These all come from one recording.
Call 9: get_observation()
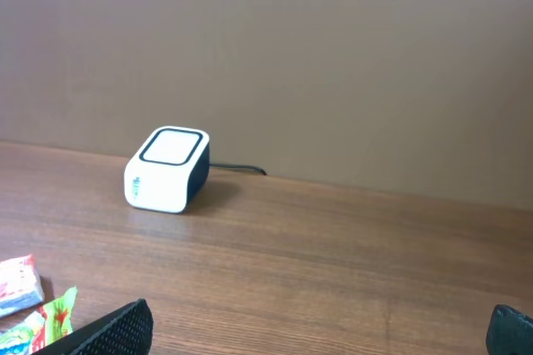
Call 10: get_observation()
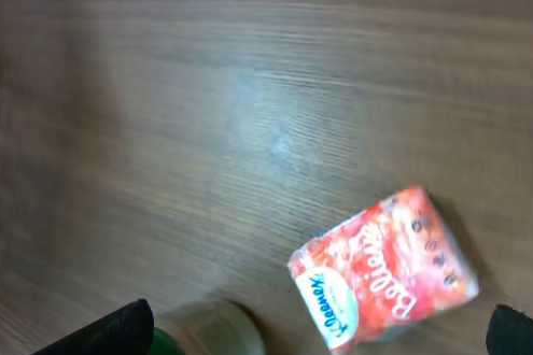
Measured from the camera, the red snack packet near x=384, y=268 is 151 mm away.
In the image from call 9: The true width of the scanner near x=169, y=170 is 110 mm.
